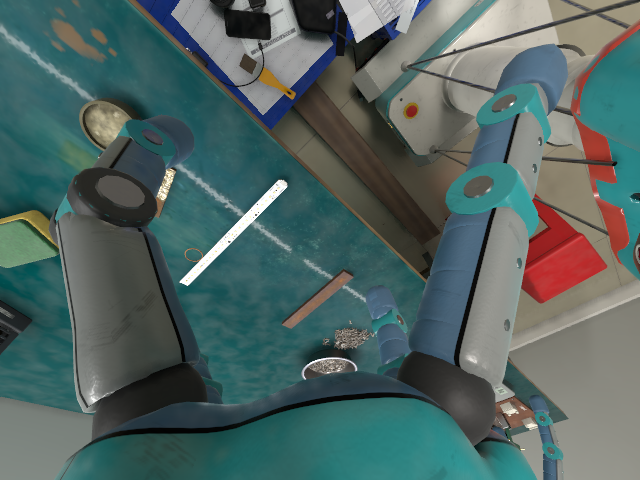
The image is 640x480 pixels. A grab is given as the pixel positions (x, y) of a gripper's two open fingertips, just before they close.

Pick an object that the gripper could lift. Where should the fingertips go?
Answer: [[305, 295], [324, 305]]

